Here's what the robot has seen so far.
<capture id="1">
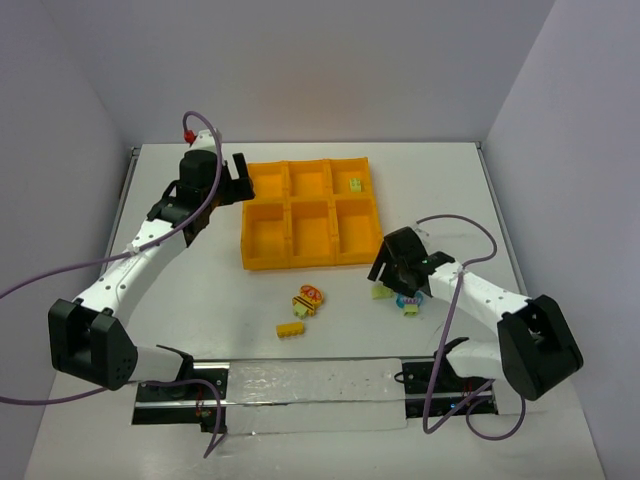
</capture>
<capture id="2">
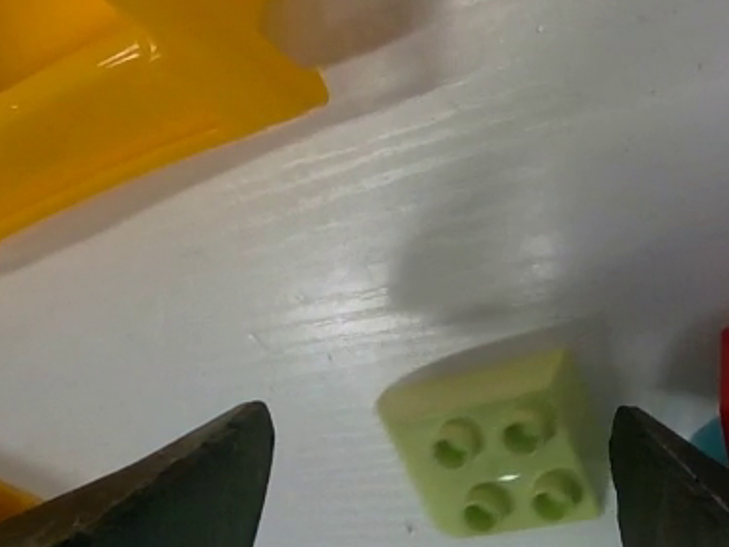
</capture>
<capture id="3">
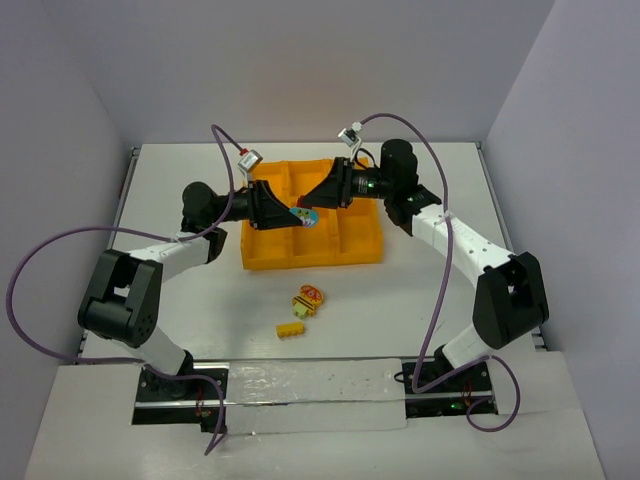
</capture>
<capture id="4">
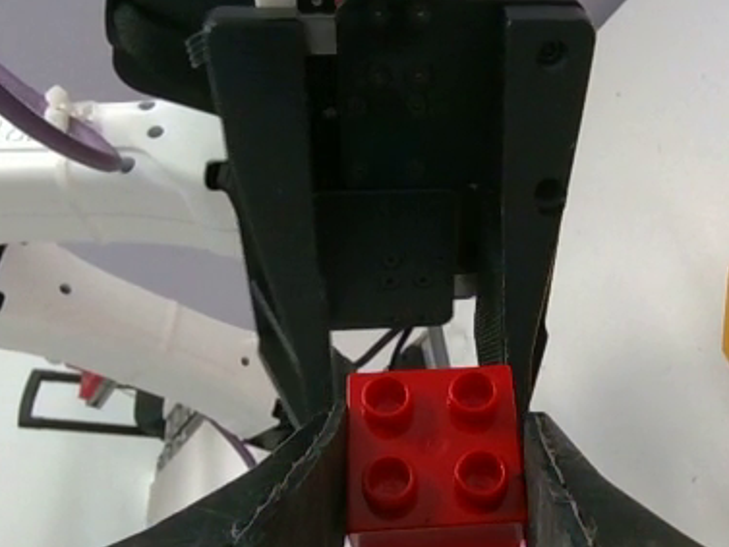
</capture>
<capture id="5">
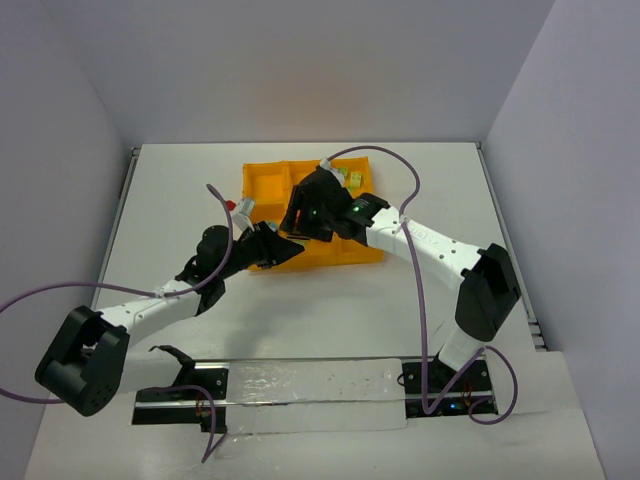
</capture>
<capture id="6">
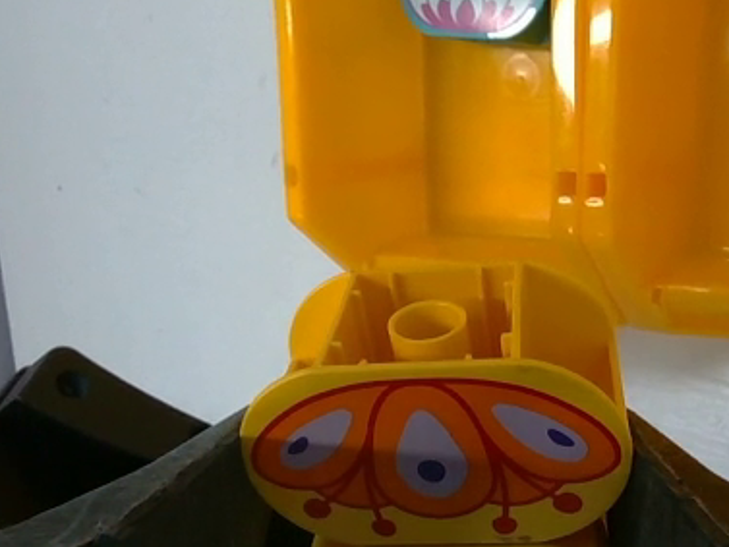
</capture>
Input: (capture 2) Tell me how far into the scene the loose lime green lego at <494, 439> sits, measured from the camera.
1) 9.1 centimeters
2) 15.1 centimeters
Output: 2
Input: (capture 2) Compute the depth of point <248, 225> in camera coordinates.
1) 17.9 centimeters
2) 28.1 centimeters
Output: 1
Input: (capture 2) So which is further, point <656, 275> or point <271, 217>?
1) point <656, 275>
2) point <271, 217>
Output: 2
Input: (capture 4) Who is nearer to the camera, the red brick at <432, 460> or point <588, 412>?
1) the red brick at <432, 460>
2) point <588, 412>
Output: 1
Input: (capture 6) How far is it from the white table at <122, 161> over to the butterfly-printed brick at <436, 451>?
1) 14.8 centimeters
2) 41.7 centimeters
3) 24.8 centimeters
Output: 2
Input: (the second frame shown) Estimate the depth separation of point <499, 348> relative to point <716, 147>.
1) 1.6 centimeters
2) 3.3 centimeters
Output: 2
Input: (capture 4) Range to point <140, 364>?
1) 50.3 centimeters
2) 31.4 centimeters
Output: 1
